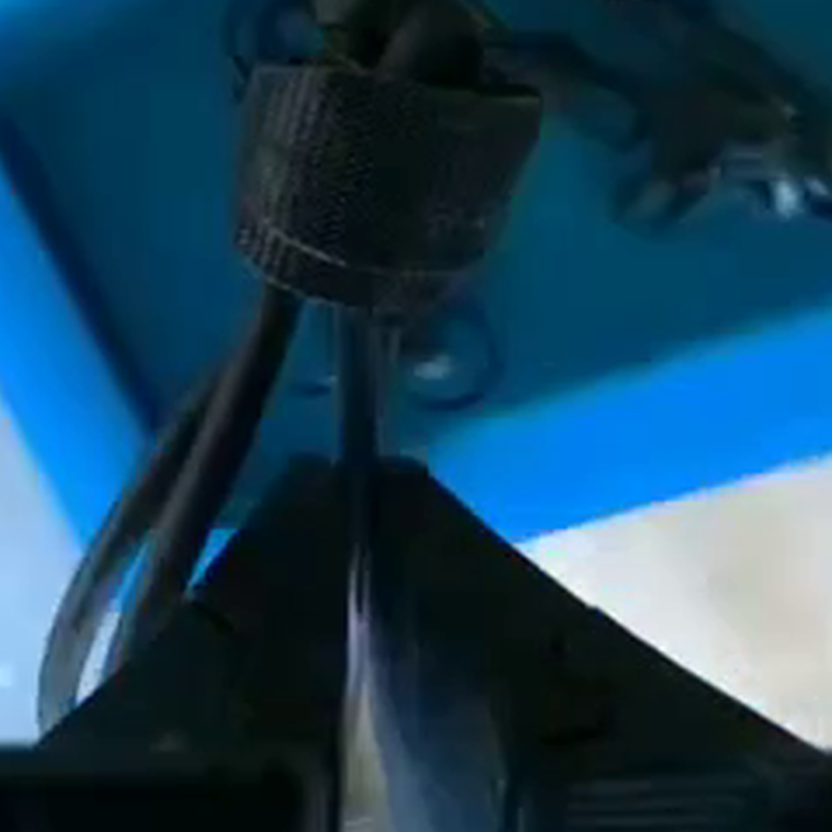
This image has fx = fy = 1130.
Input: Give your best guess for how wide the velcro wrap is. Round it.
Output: 0.02 m
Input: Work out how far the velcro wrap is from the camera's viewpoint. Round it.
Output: 0.08 m
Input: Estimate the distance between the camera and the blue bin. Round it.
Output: 0.31 m
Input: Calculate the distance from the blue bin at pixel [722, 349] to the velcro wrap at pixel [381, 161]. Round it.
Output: 0.25 m
